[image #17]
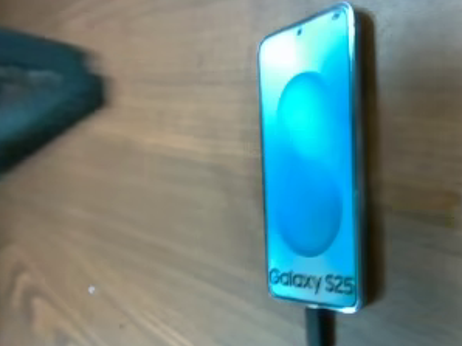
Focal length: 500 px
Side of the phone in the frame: right.
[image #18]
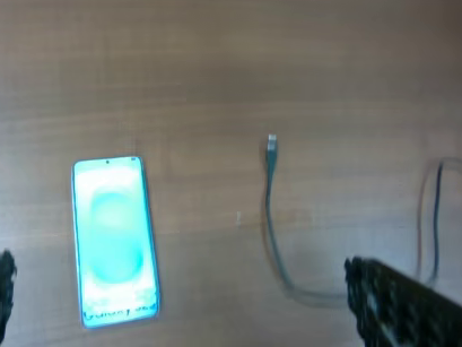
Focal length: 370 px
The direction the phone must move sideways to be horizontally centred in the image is right.
